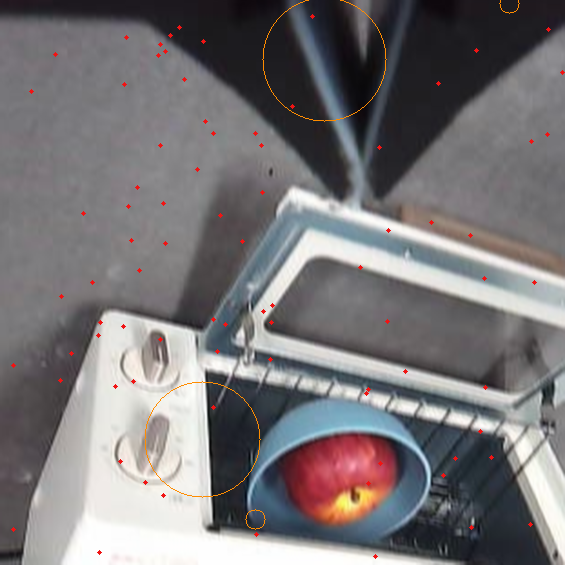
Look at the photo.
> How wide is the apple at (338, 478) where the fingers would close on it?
around 7.7 centimetres
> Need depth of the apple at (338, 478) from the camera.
around 53.0 centimetres
